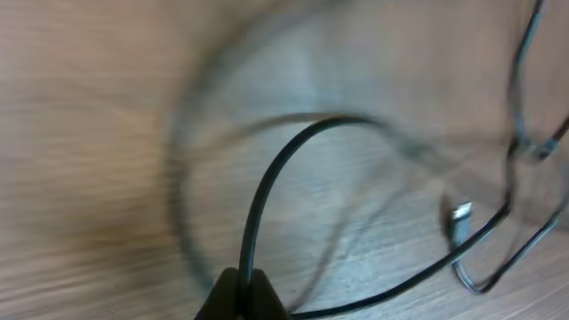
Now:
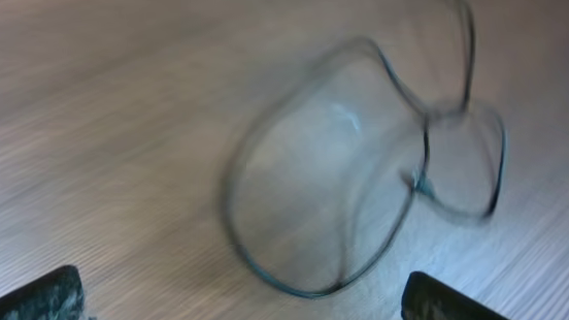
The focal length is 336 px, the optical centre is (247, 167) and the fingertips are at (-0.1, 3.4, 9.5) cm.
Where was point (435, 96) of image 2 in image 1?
[535, 122]
